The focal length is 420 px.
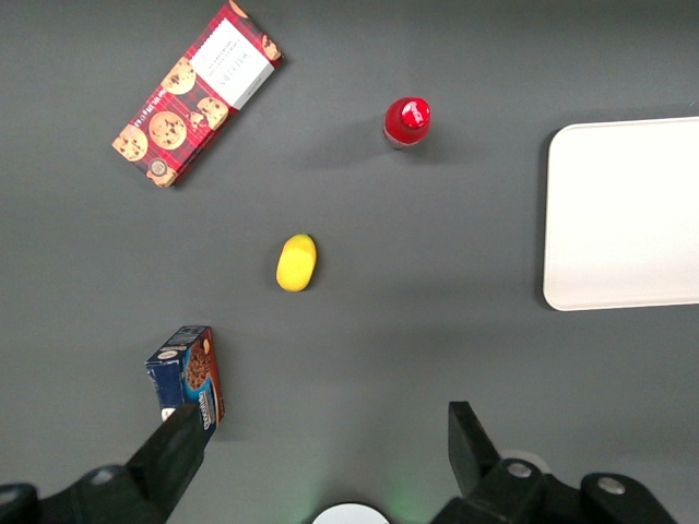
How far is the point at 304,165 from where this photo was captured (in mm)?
591

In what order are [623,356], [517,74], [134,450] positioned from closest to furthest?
[517,74], [623,356], [134,450]

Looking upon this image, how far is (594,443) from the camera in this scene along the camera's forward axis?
0.691m

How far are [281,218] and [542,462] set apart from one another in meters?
0.582

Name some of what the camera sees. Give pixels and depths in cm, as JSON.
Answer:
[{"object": "tray", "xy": [624, 214], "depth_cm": 60.1}, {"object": "cookie box", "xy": [186, 373], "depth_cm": 55.0}, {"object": "lemon", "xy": [296, 262], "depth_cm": 57.5}]

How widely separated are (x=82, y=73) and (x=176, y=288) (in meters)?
0.315

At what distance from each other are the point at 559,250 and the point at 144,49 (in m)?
0.636

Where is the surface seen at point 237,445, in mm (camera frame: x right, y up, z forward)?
(-190, -295, 696)

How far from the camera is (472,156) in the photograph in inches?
23.11

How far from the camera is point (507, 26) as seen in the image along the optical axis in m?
0.548

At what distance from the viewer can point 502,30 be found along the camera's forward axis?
1.801 feet

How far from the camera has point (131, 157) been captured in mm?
552

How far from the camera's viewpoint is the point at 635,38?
55.1 centimetres

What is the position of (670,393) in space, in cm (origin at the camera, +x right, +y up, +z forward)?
(50.5, -20.1, 67.0)

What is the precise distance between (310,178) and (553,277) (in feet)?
1.255

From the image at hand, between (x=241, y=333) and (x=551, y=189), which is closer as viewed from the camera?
(x=551, y=189)

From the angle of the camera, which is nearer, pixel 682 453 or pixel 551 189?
pixel 551 189

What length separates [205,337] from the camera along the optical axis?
62.5 centimetres
